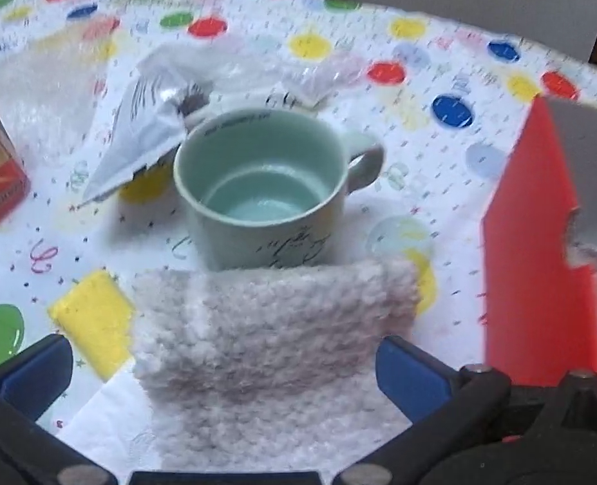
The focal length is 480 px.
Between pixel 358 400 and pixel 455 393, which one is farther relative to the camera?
pixel 358 400

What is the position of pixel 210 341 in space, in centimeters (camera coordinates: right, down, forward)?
(-3.6, 4.2, 19.7)

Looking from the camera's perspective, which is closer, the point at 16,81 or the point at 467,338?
the point at 467,338

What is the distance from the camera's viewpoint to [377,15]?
0.493 m

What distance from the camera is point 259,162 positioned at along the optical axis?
0.286 meters

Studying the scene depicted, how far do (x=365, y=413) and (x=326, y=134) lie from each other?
14.4 centimetres

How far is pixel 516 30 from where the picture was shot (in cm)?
110.1

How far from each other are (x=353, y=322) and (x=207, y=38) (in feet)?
1.178

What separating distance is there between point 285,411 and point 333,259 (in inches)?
4.11

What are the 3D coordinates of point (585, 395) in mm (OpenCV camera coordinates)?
(60, 31, 82)

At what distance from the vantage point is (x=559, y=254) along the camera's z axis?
0.184 m

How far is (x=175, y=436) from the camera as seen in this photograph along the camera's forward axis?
20.4 cm

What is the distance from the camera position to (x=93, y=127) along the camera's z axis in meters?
0.366

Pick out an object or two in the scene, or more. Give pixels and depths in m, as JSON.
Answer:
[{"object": "green mug", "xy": [259, 189], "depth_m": 0.293}, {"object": "crinkled plastic packet", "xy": [160, 110], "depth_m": 0.252}, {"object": "red box", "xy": [540, 265], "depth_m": 0.203}, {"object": "folded grey-white knitted cloth", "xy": [275, 337], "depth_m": 0.204}, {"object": "yellow sponge", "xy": [95, 319], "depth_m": 0.240}]

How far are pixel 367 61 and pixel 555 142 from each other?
262 mm

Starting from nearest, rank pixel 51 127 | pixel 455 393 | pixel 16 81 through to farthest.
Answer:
pixel 455 393
pixel 51 127
pixel 16 81

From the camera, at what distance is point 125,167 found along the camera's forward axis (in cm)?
25.7

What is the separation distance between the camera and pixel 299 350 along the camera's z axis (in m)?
0.209
